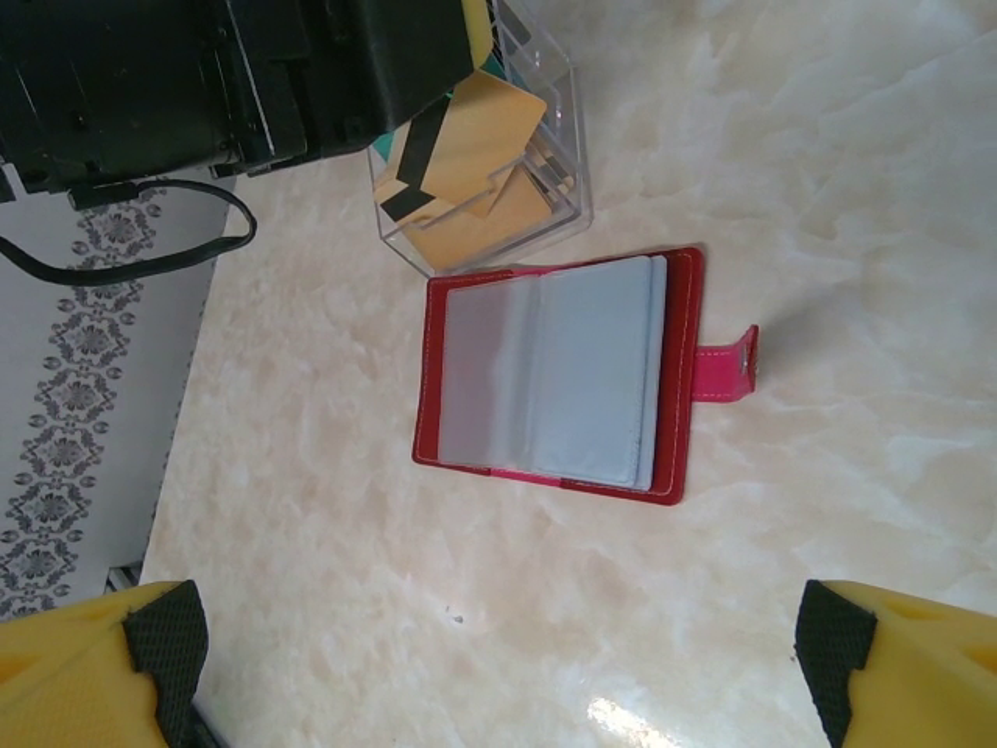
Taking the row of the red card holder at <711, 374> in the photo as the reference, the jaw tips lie below it.
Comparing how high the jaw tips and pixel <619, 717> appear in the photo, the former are higher.
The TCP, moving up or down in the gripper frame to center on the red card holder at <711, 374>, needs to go 28 mm down.
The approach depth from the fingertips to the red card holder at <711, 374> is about 144 mm.
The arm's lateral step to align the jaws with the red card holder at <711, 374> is 82 mm to the right.
